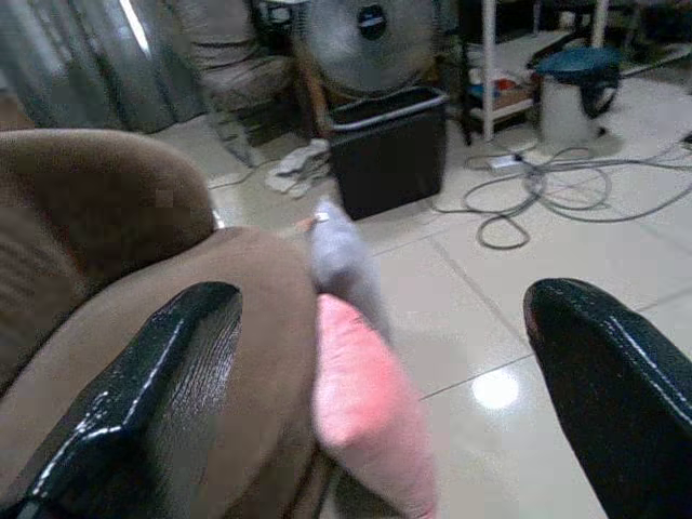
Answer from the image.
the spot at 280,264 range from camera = 85 cm
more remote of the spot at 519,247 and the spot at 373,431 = The spot at 519,247
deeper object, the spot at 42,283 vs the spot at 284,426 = The spot at 42,283
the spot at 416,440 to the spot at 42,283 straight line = 75 cm
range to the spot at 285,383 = 64 cm
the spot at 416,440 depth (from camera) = 71 cm
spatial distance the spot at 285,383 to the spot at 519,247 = 90 cm
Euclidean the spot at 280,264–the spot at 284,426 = 33 cm
